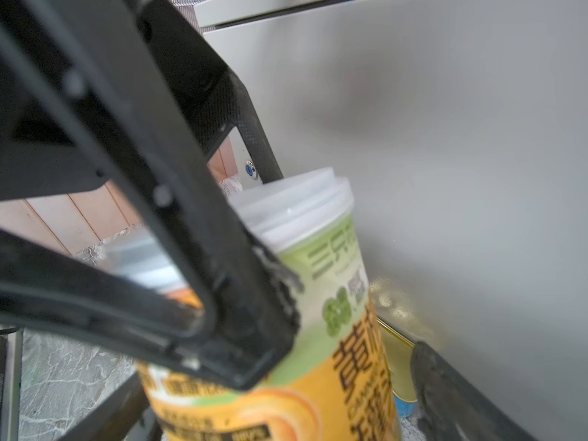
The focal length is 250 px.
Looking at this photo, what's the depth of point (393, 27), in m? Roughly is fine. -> That's 0.14 metres.
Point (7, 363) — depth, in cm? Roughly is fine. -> Its depth is about 35 centimetres.
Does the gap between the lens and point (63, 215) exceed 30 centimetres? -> yes
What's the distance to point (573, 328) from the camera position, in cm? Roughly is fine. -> Looks like 15 centimetres.
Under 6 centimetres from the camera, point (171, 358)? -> yes
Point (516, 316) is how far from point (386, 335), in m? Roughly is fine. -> Somewhere around 0.13 metres.
